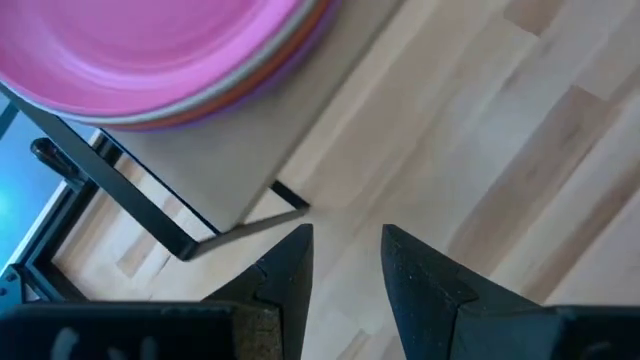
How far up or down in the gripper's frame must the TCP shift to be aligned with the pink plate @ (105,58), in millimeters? 59 mm up
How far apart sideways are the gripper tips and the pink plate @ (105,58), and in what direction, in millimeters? 107 mm left
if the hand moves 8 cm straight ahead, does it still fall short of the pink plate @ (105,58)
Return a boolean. False
